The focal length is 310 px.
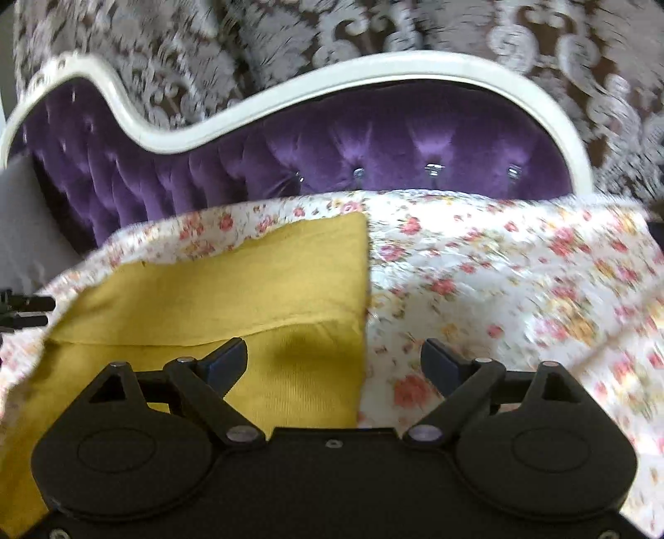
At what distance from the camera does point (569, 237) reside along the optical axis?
26.3 cm

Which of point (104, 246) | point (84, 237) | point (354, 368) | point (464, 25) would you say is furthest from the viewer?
point (84, 237)

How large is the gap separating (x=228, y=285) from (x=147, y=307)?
4.09 inches

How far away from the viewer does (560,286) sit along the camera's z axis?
0.212 metres

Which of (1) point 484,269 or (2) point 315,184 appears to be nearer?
(1) point 484,269

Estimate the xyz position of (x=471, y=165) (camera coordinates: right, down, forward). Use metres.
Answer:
(0.159, -0.126, 0.324)

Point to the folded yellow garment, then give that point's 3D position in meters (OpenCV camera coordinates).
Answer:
[233, 290], at (-0.098, 0.018, 0.283)

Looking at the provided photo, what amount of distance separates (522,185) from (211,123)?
1.594ft

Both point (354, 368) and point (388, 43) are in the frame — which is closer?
point (354, 368)

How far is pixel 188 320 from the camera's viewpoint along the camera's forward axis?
0.854 ft

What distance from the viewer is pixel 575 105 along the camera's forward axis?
0.268m

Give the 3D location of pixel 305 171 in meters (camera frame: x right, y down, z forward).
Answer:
(-0.041, -0.136, 0.401)

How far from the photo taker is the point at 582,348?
157mm

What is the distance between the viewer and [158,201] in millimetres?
543

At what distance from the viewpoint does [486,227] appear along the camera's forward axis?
301mm

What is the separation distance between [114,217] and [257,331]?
0.606 meters

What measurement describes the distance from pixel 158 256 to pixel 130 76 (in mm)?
412

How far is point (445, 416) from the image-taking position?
0.062 meters
